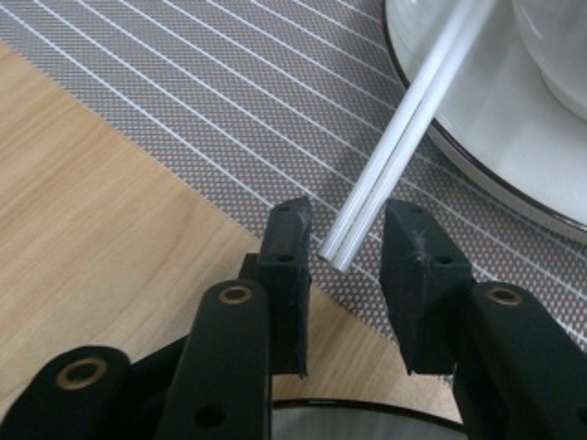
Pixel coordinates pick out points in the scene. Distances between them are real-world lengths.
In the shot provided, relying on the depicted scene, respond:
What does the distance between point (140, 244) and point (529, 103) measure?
151 millimetres

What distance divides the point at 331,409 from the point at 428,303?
0.029 m

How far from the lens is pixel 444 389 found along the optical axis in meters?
0.116

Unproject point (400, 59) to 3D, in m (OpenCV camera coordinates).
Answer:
(0.031, -0.046, 0.113)

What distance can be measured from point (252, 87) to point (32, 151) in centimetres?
8.9

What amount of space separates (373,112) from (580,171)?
3.03 inches

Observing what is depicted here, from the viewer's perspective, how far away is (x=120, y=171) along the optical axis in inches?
5.98

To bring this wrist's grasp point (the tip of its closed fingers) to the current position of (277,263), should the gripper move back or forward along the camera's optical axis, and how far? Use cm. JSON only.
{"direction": "back", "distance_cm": 3.4}

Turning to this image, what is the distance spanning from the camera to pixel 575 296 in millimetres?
125

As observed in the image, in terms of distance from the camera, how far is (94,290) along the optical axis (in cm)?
13.3

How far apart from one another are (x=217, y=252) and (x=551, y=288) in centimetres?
11.2

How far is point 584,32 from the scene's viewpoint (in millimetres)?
101

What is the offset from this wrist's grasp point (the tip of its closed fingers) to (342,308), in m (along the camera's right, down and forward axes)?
(0.001, 0.026, 0.016)

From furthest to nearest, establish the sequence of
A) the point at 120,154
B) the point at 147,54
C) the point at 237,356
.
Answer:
the point at 147,54 > the point at 120,154 > the point at 237,356

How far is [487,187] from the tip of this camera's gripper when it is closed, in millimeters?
46

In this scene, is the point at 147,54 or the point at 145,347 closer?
the point at 145,347

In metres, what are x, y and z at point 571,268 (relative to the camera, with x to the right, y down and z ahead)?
(0.093, 0.016, 0.129)

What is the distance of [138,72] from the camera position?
17.2cm

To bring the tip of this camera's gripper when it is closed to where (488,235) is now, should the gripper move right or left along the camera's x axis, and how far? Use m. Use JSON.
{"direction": "right", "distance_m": 0.053}

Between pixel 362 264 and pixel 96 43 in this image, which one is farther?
pixel 96 43

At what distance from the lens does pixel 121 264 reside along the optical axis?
0.137 meters

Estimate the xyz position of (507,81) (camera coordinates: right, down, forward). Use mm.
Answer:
(83, -54, 151)

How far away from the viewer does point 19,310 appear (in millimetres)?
132

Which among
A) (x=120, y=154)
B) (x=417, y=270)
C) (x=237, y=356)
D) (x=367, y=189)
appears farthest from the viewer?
(x=120, y=154)

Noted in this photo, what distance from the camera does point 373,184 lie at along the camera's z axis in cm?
10.9

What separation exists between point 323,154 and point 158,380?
10.6 centimetres

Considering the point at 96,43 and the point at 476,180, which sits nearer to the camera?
the point at 476,180
